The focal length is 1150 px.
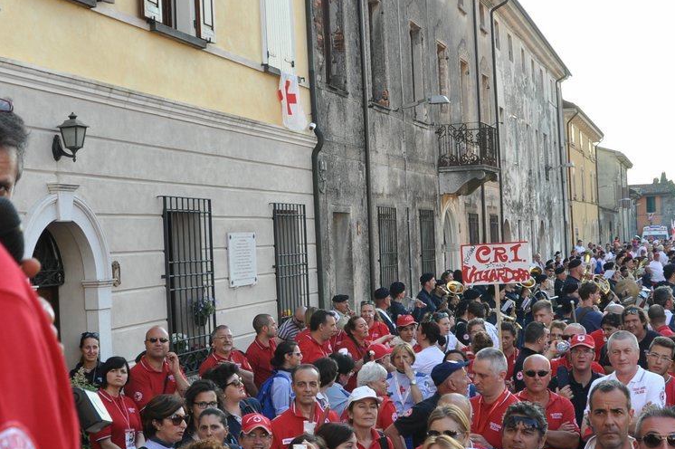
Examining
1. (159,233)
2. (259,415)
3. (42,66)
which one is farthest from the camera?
(159,233)

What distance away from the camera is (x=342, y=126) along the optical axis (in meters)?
21.8

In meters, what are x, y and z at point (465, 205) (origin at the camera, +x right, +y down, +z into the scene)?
(3.73, -0.57, 33.28)

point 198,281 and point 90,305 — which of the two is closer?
point 90,305

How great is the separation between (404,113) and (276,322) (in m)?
10.3

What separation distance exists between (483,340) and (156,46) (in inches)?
212

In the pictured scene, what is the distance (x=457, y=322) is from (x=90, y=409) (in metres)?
14.0

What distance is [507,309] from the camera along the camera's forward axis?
20.8 metres

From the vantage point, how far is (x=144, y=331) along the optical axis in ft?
44.6

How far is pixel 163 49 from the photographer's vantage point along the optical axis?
567 inches

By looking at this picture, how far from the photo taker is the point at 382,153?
964 inches

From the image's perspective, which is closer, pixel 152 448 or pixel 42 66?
pixel 152 448

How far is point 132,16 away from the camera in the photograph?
13.6m

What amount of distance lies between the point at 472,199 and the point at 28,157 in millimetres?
24307

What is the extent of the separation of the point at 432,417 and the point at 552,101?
52351mm

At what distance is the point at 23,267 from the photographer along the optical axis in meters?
1.42

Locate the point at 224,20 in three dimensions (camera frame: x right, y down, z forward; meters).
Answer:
(-1.62, -2.93, 16.52)

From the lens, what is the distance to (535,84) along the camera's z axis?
2048 inches

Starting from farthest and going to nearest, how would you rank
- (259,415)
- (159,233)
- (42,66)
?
(159,233) → (42,66) → (259,415)

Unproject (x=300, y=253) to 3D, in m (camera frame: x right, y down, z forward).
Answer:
(-0.61, 0.48, 19.20)

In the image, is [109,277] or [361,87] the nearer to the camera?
[109,277]

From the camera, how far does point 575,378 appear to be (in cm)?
1098

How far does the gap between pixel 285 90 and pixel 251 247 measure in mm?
3013
